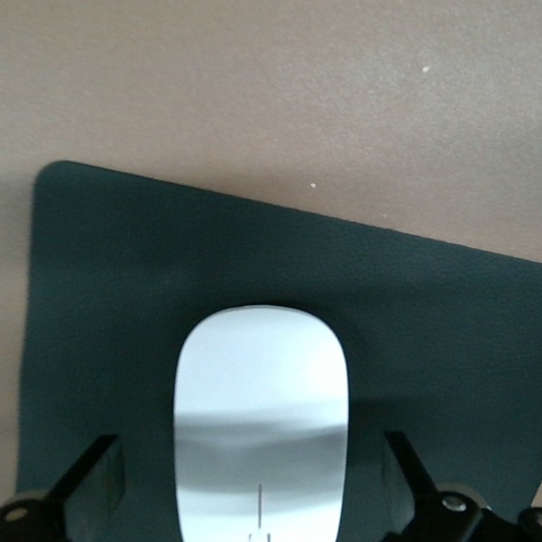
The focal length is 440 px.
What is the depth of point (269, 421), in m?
0.14
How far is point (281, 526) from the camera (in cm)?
15.5
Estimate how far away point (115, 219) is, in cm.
14.7
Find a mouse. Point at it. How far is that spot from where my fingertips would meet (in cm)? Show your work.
Where the fingertips would meet: at (254, 441), depth: about 16.4 cm
Mouse: at (261, 424), depth: about 14.5 cm
Ahead = object depth - fingertip depth = 14.5 - 16.4 = -1.9 cm
Right of the fingertips: about 0.3 cm
Down from the fingertips: about -1.3 cm
Total distance = sqrt(ahead^2 + right^2 + down^2) = sqrt((-1.9)^2 + 0.3^2 + (-1.3)^2) = 2.3 cm
